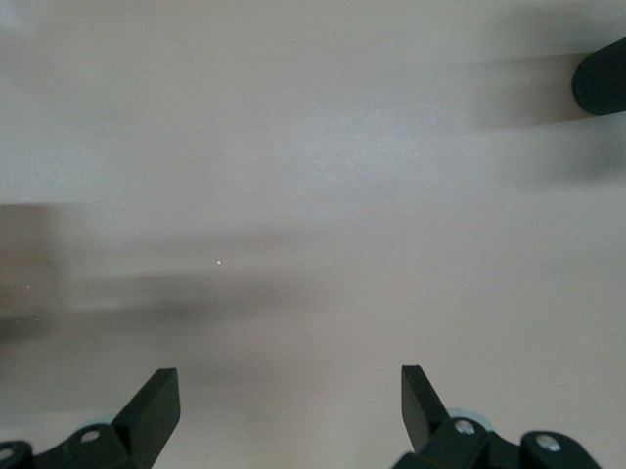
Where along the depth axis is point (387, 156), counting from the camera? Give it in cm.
58.3 cm.
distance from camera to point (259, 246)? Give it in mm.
601 mm.
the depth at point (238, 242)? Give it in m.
0.599 m.
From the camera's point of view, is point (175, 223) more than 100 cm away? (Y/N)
N.
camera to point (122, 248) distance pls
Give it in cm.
60.0 cm.
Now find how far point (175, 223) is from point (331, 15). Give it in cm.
39.3 cm.
